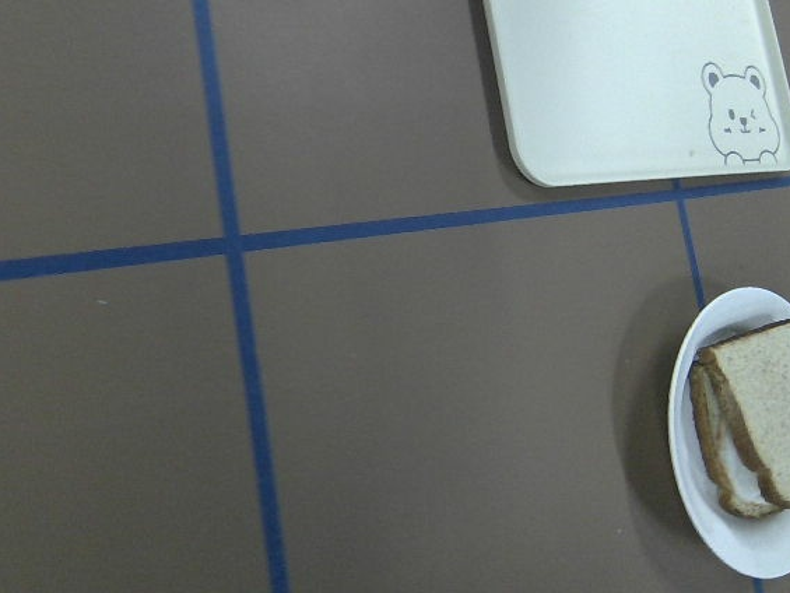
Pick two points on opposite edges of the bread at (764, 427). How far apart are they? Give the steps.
True span ~ 13.3 cm
Edge pixels: (742, 335), (785, 509)
Span in pixels = sqrt((785 - 742)**2 + (509 - 335)**2) = 179 px
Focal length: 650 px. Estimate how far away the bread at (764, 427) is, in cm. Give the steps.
Distance from the camera = focal length * true span / span in pixels = 650 * 13.3 / 179 = 48.3 cm
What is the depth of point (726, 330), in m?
0.54
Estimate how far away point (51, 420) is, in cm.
31.6
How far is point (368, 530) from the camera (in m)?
0.39
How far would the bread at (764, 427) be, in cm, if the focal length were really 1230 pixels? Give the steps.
Distance from the camera = focal length * true span / span in pixels = 1230 * 13.3 / 179 = 91.4 cm
